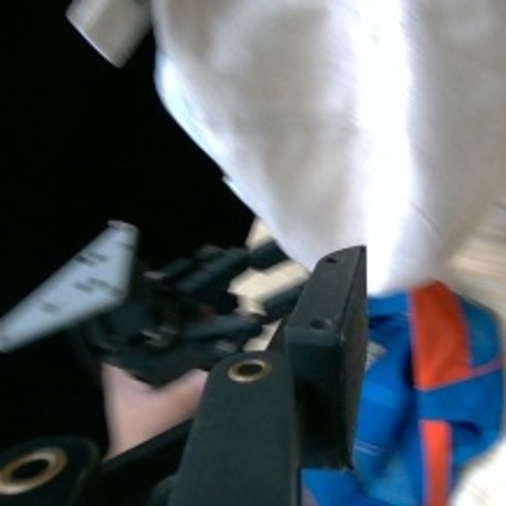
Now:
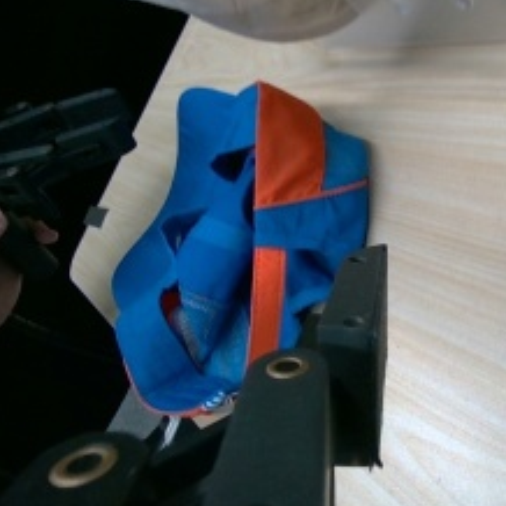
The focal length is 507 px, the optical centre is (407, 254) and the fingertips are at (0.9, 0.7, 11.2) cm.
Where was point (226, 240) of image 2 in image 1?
[387, 400]
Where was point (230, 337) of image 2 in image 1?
[388, 469]
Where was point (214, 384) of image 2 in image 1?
out of view
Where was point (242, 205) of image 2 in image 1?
[399, 374]
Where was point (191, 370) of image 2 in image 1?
[356, 493]
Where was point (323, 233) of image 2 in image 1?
[475, 405]
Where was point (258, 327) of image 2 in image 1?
[430, 480]
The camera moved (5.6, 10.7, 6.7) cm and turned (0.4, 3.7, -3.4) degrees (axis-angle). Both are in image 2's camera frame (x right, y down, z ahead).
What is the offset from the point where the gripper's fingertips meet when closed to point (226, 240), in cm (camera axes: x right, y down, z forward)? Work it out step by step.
Same point in image 1: (387, 400)
Lens distortion: small
With the camera's turn undone = (387, 400) rotated by (-0.4, -3.7, 3.4) degrees = (345, 402)
Parallax in y = 402 - 240 = 162 px
Pixels from centre = 402 - 254 = 148 px
Depth = (focal length * move down - pixels from centre * move ahead) / parallax = (507 * 10.7 - 148 * 6.7) / 162 = (5424.9 - 991.6) / 162 = 4433.3 / 162 = 27.4 cm
Right of the camera = (x - centre x) * depth / focal length = (226 - 407) * 27.4 / 507 = -9.8 cm
Down from the camera = (y - centre y) * depth / focal length = (240 - 254) * 27.4 / 507 = -0.8 cm
From the fingertips = (right, down, depth) - fingertips = (-9.8, -0.8, 27.4) - (0.9, 0.7, 11.2) = (-10.7, -1.5, 16.2) cm
Would the fingertips close on that exact spot? no
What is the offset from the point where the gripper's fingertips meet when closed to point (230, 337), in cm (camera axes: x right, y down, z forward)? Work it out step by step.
Same point in image 1: (388, 469)
Lens distortion: small
With the camera's turn undone = (388, 469) rotated by (-0.4, -3.7, 3.4) degrees = (342, 472)
Parallax in y = 472 - 337 = 135 px
Pixels from centre = 472 - 254 = 218 px
Depth = (focal length * move down - pixels from centre * move ahead) / parallax = (507 * 10.7 - 218 * 6.7) / 135 = (5424.9 - 1460.6) / 135 = 3964.3 / 135 = 29.4 cm
Right of the camera = (x - centre x) * depth / focal length = (230 - 407) * 29.4 / 507 = -10.3 cm
Down from the camera = (y - centre y) * depth / focal length = (337 - 254) * 29.4 / 507 = 4.8 cm
From the fingertips = (right, down, depth) - fingertips = (-10.3, 4.8, 29.4) - (0.9, 0.7, 11.2) = (-11.2, 4.1, 18.2) cm
Would the fingertips close on that exact spot? no
